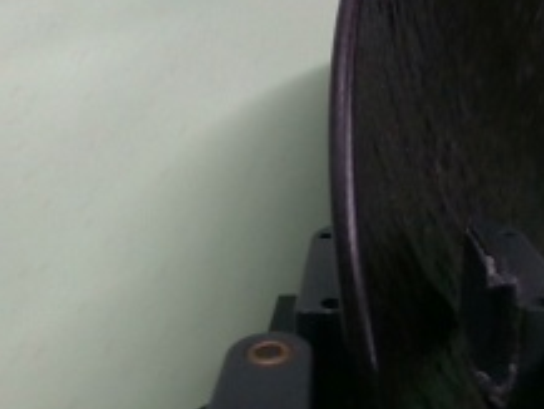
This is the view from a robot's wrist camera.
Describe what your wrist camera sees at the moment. A dark, textured object with a curved rim fills the right side of the view, with black gripper parts on either side of its edge near the bottom. Behind it is a plain, pale green surface with a soft shadow on it.
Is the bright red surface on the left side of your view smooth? It's pale green, not bright red.
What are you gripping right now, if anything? A dark object with a curved rim.
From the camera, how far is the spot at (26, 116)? about 0.133 metres
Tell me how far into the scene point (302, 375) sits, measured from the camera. about 0.066 metres
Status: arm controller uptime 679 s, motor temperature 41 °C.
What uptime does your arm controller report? My arm controller reports an uptime of 679 s.
